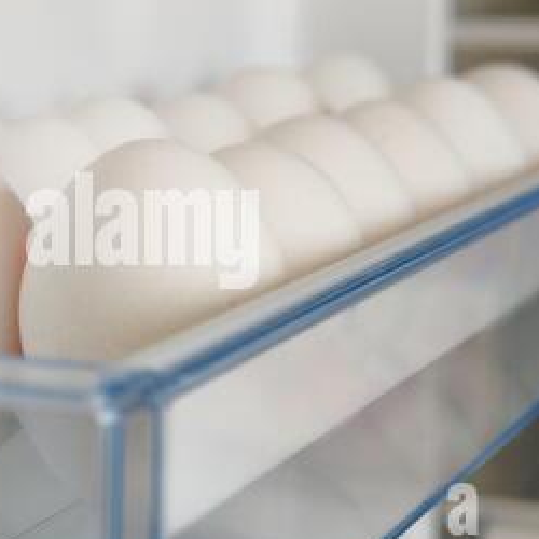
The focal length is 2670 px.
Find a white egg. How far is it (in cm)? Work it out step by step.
Location: (132, 292)
Edge pixels: (42, 455), (201, 154)
Span in pixels = sqrt((201 - 42)^2 + (455 - 154)^2) = 340 px
True span ≈ 5.3 cm
Depth = focal length * true span / span in pixels = 2670 * 5.3 / 340 = 41.6 cm
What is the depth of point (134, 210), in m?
0.418
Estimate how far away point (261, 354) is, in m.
0.378
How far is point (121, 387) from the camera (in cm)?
35.1
